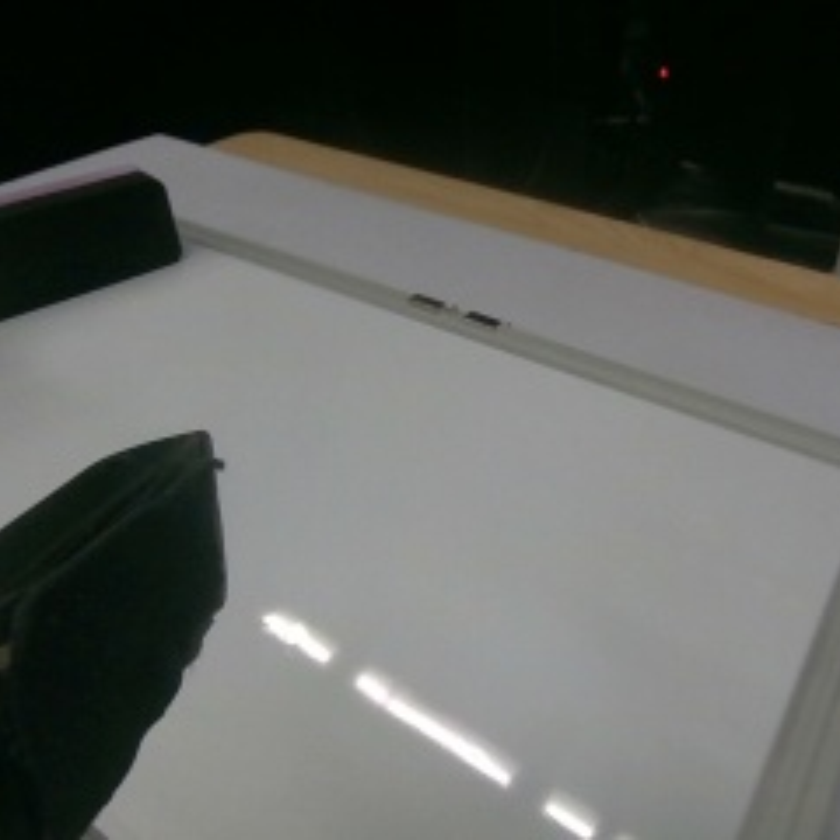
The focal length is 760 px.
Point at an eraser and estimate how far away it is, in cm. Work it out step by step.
Position in the image: (50, 243)
Endpoints: (39, 199), (68, 300)
Span in pixels = √((68 - 39)² + (300 - 199)²) = 105 px
Real span ≈ 5.1 cm
Depth = focal length × real span / span in pixels = 760 × 5.1 / 105 = 36.9 cm
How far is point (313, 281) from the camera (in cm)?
40.2
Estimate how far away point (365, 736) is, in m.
0.203
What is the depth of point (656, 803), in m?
0.190
